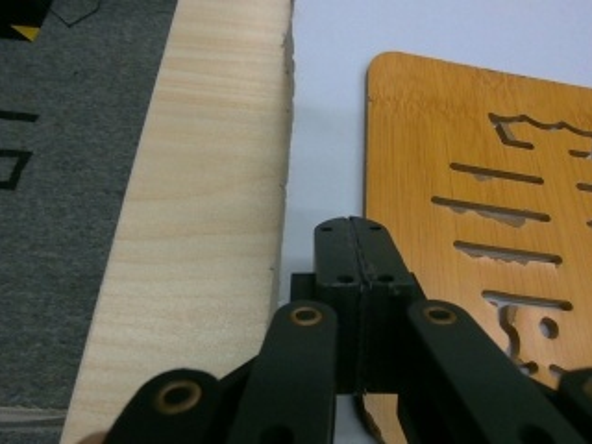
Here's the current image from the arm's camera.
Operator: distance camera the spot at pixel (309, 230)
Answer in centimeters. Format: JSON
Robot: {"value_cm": 11}
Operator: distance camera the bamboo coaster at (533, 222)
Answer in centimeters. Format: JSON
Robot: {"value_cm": 13}
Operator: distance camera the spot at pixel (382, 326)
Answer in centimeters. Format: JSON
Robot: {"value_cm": 8}
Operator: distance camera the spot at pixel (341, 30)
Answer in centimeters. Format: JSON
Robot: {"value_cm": 17}
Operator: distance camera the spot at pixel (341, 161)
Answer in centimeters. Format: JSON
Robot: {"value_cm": 14}
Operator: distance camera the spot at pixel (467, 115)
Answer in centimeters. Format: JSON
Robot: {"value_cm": 15}
